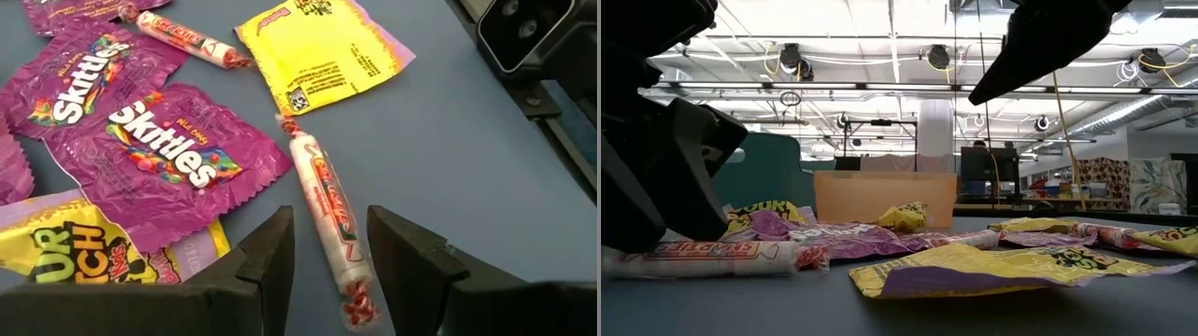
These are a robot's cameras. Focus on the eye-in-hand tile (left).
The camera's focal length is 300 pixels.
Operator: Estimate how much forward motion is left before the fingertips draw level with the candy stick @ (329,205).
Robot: 0.007 metres
